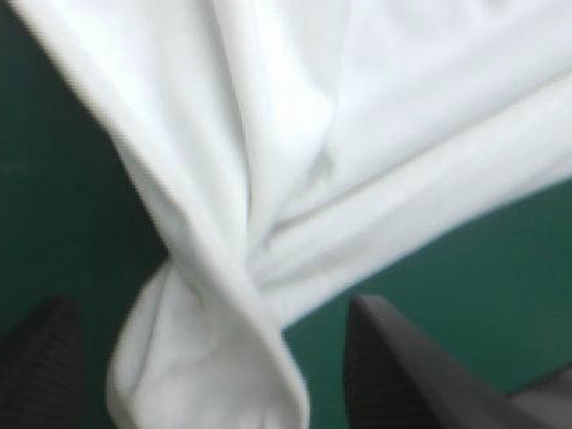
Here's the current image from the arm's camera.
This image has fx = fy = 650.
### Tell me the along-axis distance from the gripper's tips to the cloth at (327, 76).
The cloth at (327, 76) is 7.5cm ahead.

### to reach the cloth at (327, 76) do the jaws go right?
Yes.

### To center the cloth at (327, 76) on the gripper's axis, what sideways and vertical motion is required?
Go 3.1cm to the right and 3.3cm up.

